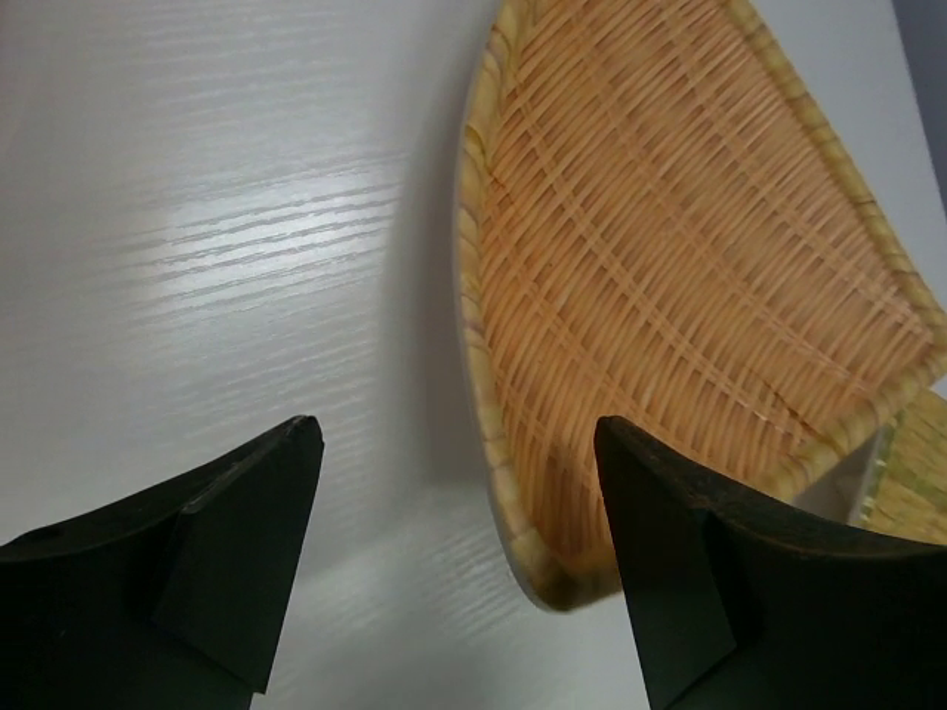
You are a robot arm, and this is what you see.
Q: Please report the distance between the fingertips and the ribbed orange-tan fan-shaped plate near 685,266. [cm]
A: 11.8
